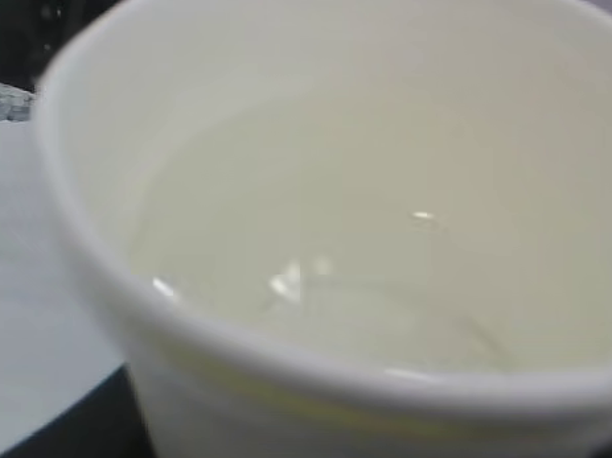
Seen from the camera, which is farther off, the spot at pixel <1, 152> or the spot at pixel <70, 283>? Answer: spot at pixel <1, 152>
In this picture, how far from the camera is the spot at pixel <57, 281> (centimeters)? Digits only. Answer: 36.3
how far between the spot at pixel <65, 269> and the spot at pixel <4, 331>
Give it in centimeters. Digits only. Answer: 4.6
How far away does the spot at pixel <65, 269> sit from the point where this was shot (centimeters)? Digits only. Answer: 36.9
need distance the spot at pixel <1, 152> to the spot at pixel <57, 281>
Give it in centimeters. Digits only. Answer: 13.8
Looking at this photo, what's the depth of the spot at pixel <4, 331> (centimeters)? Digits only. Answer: 33.9
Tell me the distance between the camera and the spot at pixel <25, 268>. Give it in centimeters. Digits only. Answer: 37.1
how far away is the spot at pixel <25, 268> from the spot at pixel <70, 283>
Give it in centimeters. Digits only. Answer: 3.0
